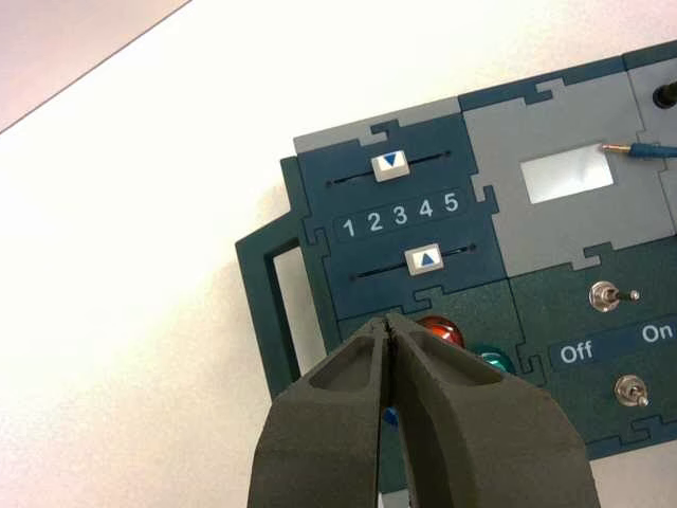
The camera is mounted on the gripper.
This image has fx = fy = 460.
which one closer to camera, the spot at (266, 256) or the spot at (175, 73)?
spot at (266, 256)
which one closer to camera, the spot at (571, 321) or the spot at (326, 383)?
spot at (326, 383)
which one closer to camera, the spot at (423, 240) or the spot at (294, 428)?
spot at (294, 428)
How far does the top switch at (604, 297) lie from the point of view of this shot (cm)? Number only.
25.0
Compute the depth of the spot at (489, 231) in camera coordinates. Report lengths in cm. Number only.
25.8
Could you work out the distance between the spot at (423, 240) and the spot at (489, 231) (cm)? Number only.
3.8
